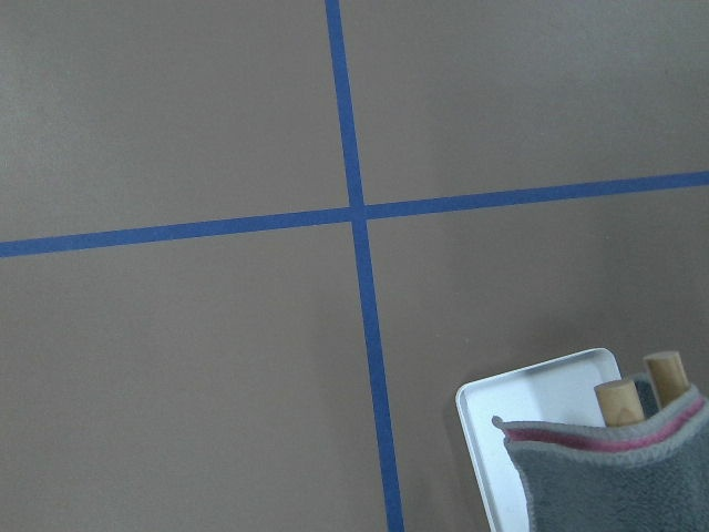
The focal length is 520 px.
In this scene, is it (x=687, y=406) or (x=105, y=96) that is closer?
(x=687, y=406)

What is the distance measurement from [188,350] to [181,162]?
12.5cm

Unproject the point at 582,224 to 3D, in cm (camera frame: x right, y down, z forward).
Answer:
(15.5, -3.0, 35.1)

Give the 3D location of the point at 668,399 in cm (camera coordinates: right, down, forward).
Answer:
(14.0, 5.8, 22.9)

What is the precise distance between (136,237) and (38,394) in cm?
11.2

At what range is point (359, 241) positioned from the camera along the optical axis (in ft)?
1.120

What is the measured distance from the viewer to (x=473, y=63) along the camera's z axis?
36.7 cm

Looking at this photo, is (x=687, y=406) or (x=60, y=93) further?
(x=60, y=93)

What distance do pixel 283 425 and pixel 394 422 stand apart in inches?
2.74

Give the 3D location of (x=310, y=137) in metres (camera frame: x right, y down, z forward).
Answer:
(-0.030, -0.089, 0.351)

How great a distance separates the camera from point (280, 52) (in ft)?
1.182

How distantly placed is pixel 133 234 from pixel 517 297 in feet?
0.835

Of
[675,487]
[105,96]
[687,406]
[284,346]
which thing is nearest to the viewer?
[675,487]

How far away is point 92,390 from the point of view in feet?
1.040

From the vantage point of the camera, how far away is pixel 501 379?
0.329 meters

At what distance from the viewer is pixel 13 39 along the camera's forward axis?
0.352m

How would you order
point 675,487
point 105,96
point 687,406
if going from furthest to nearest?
point 105,96, point 687,406, point 675,487

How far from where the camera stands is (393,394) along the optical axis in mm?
326

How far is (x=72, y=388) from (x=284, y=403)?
5.12 inches

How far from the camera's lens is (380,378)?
1.073 ft

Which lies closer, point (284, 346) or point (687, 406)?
point (687, 406)

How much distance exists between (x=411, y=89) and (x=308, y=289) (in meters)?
0.158

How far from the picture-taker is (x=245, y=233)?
0.338 metres
